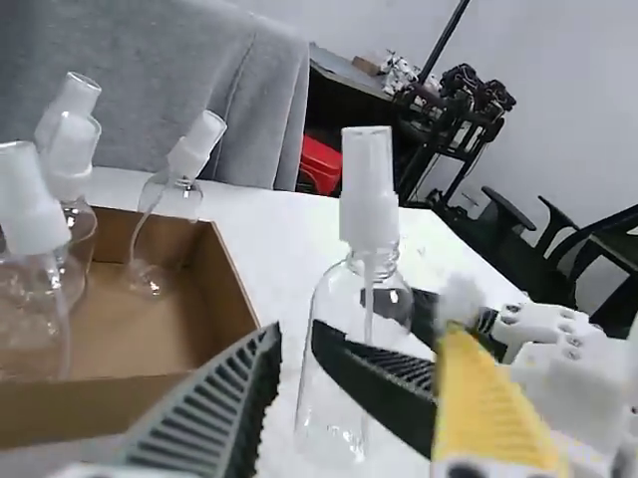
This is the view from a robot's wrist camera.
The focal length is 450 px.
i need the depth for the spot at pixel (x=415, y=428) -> about 12.9 cm
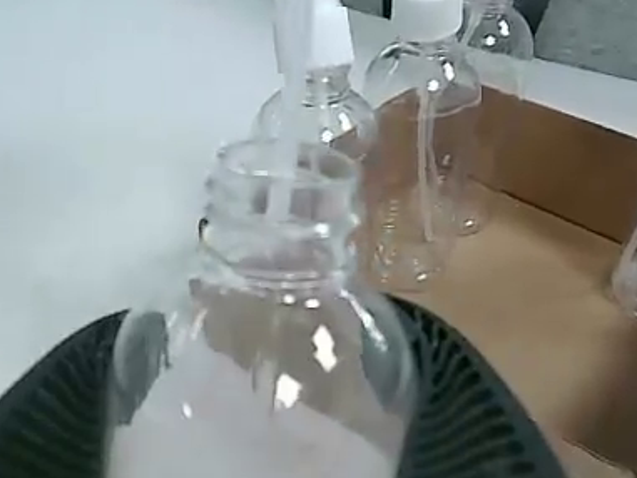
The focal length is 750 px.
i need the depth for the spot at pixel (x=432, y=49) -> about 24.6 cm
